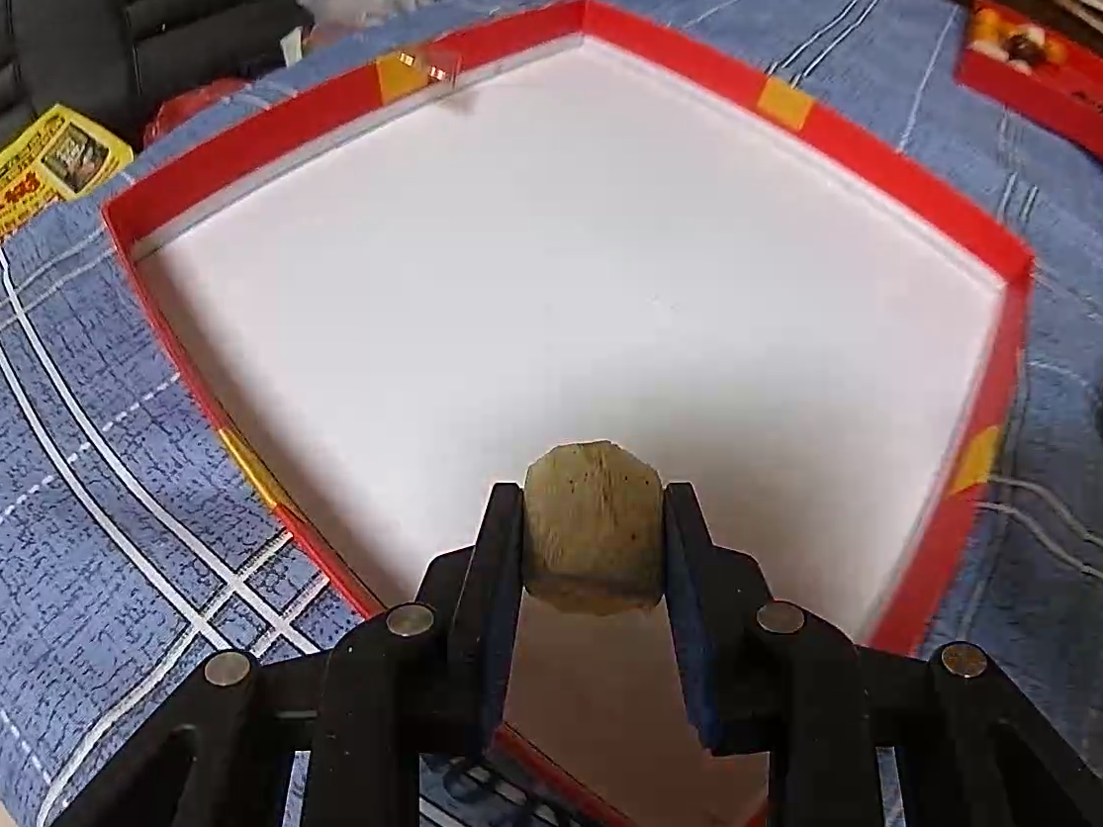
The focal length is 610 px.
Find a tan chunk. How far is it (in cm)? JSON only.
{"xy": [593, 544], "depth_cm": 10.3}
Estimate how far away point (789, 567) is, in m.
0.145
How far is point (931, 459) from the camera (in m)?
0.170
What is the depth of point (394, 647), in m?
0.071
